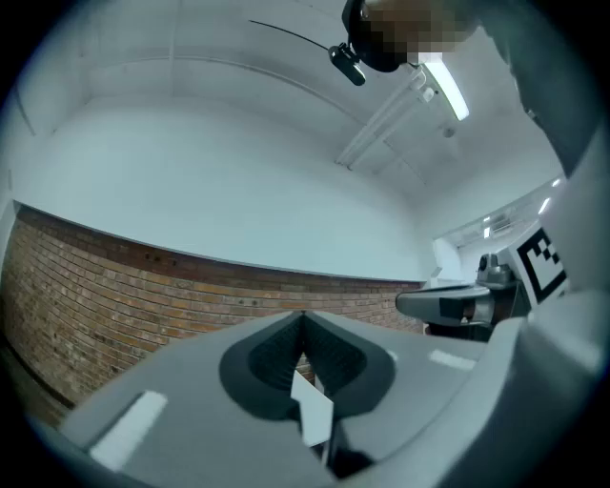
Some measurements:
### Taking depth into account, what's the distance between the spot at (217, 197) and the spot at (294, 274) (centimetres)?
Approx. 72.9 cm

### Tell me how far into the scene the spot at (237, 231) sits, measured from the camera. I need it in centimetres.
Approx. 78.8 cm

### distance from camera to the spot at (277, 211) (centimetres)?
Approx. 96.2 cm

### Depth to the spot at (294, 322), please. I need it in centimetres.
Approx. 9.5 cm

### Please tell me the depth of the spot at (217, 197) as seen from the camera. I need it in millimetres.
Approx. 788 mm

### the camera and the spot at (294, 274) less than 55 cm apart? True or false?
False

